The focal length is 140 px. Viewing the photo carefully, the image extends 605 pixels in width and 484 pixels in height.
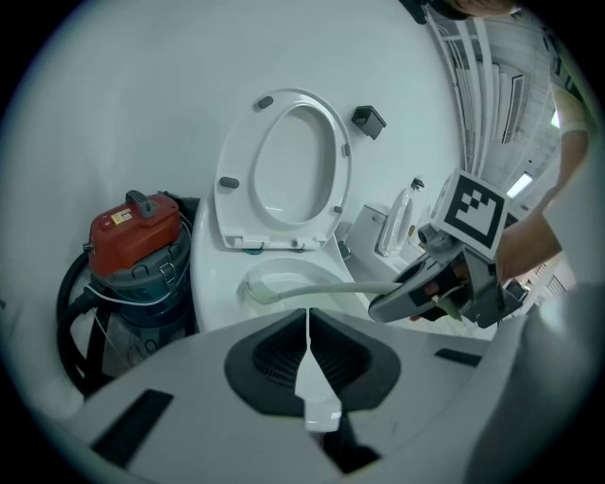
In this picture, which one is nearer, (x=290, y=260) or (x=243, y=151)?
(x=243, y=151)

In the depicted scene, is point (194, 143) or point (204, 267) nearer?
point (204, 267)

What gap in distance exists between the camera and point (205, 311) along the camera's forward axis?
0.18 m

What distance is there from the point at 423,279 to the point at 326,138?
16.08 inches

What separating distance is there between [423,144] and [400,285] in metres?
1.74

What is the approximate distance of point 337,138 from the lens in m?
0.35

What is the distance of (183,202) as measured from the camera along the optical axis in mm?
430

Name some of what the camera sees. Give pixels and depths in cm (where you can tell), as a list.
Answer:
- bowl [213, 285]: 22.2 cm
- brush [326, 289]

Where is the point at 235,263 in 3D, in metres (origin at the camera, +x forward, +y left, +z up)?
(0.301, 0.156, -0.052)

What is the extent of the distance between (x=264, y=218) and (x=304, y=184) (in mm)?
156

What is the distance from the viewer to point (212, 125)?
1.270 feet

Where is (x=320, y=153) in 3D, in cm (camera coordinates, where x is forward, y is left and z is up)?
(37.3, -4.6, 25.1)

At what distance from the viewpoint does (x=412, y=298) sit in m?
0.12

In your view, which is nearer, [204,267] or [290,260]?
[204,267]

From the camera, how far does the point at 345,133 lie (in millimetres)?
358

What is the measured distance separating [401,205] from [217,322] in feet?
3.01

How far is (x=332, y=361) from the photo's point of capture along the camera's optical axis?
0.07m

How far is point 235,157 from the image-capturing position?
0.789 ft
